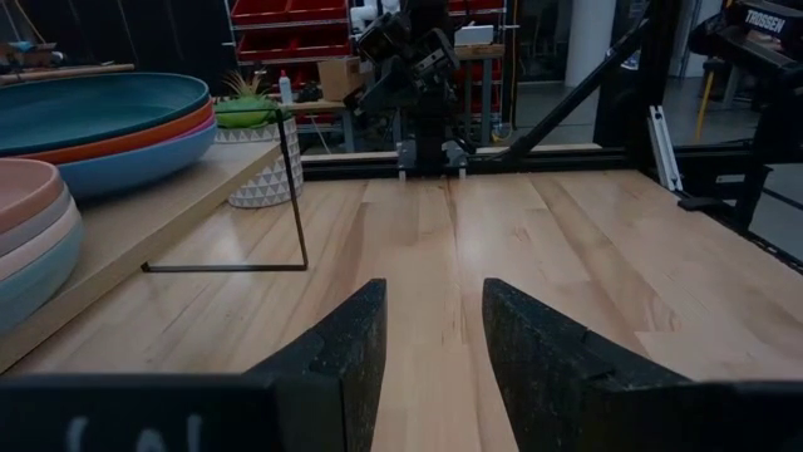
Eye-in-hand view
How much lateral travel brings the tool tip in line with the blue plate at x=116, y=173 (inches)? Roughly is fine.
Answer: 7 inches left
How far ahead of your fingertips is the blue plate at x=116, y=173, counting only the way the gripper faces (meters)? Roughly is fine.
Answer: ~0.15 meters
